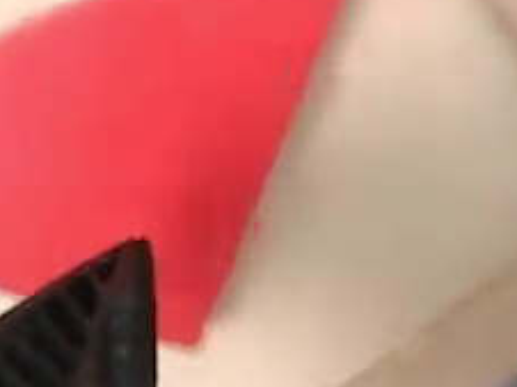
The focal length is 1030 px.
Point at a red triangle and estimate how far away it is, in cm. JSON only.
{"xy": [129, 113], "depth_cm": 13.8}
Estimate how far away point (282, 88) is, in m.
0.137
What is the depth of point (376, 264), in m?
0.147
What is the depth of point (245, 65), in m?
0.136
